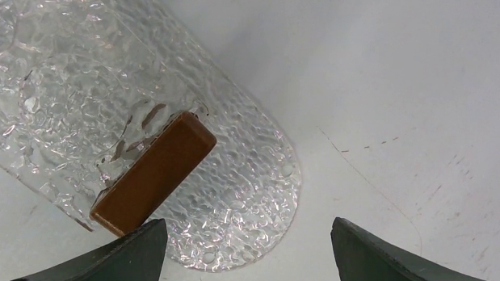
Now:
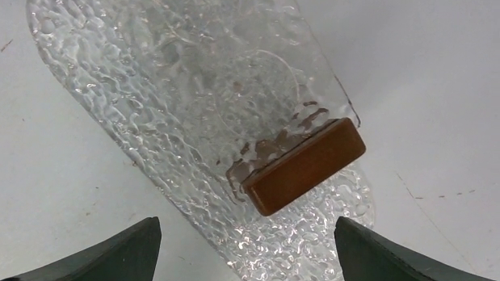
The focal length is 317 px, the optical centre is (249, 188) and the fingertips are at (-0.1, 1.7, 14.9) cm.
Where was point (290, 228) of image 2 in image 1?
[215, 198]
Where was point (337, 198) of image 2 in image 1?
[260, 161]
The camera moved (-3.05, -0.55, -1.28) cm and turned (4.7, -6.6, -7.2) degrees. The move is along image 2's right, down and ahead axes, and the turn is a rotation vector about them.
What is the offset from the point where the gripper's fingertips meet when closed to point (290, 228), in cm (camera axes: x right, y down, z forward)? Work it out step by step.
Same point in image 1: (215, 198)
Lens distortion: small
Corrected for the turn = (215, 198) rotated by (-4.7, 6.6, 7.2) degrees = (249, 222)
Disparity in x = 249 - 290 = -41 px
Pixels from centre = 249 - 249 = 0 px
Depth = (focal length * move right - pixels from centre * move ahead) / disparity = (317 * (-3.05) - 0 * (-1.28)) / (-41) = (-966.85 - 0) / (-41) = -966.85 / (-41) = 23.6 cm
Right of the camera = (x - centre x) * depth / focal length = (290 - 249) * 23.6 / 317 = 3.1 cm
Down from the camera = (y - centre y) * depth / focal length = (228 - 188) * 23.6 / 317 = 3.0 cm
Offset = (right, down, depth) - fingertips = (3.1, 3.0, 23.6) - (-0.1, 1.7, 14.9) = (3.2, 1.3, 8.7) cm
If I closed now, would that point be between the fingertips? no
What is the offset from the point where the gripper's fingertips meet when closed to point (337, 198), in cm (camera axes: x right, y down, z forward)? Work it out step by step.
Same point in image 1: (260, 161)
Lens distortion: small
Corrected for the turn = (260, 161) rotated by (-4.7, 6.6, 7.2) degrees = (298, 191)
Disparity in x = 298 - 337 = -39 px
Pixels from centre = 298 - 249 = 49 px
Depth = (focal length * move right - pixels from centre * move ahead) / disparity = (317 * (-3.05) - 49 * (-1.28)) / (-39) = (-966.85 - (-62.72)) / (-39) = -904.13 / (-39) = 23.2 cm
Right of the camera = (x - centre x) * depth / focal length = (337 - 249) * 23.2 / 317 = 6.4 cm
Down from the camera = (y - centre y) * depth / focal length = (198 - 188) * 23.2 / 317 = 0.7 cm
Offset = (right, down, depth) - fingertips = (6.4, 0.7, 23.2) - (-0.1, 1.7, 14.9) = (6.5, -1.0, 8.3) cm
If I closed now, would that point be between the fingertips? no
